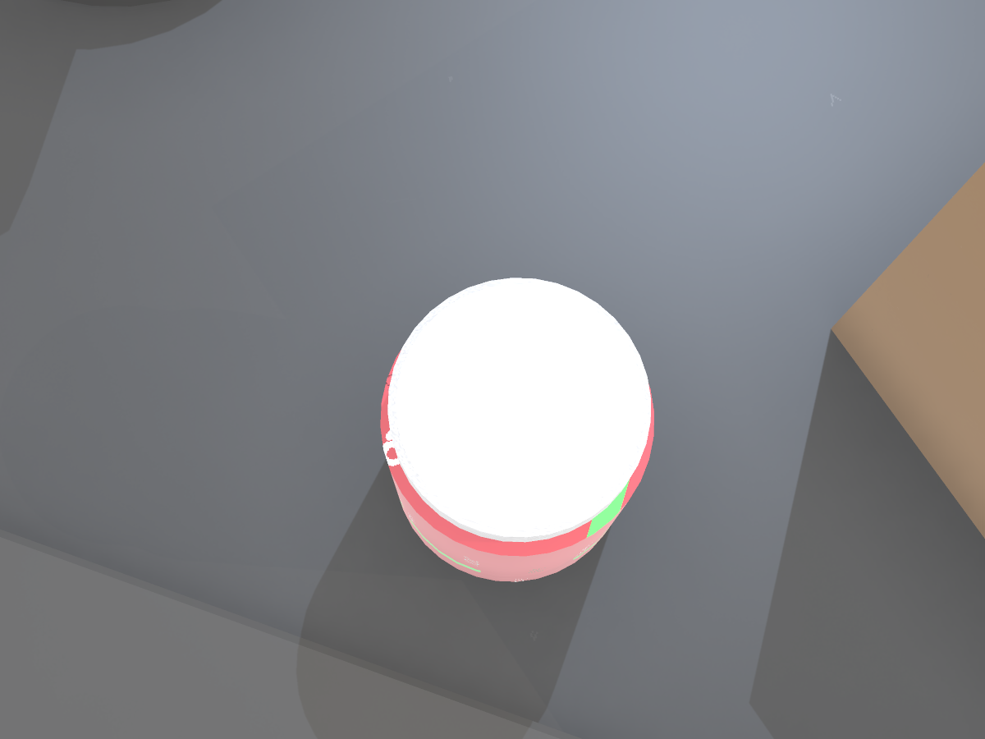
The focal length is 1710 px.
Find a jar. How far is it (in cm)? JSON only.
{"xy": [516, 427], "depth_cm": 38.7}
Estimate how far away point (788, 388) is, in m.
0.495
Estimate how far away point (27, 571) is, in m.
0.470
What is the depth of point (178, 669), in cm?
46.5
